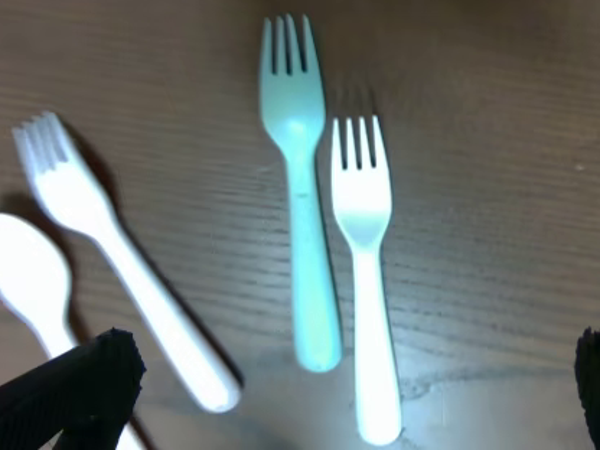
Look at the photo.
### Where does the mint fork near (293, 111) lie vertically with respect to the gripper's line of approach, according to the wrist camera (mm)? Return JSON. Count up as positive.
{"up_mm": 17}

### Which way should I jog the tool to line it up with the mint fork near (293, 111), left or right? Return JSON.
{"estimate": "left"}

### In this picture, how far from the camera is the white spoon (mm)? Return JSON.
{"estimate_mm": 210}

### How far left/right must the TCP travel to sit in line with the white fork near (71, 196) (mm)? Return JSON. Count right as positive.
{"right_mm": -122}

### For the white spoon, what's the left/right correction for the gripper (mm)? Return JSON. Count right as positive.
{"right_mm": -148}

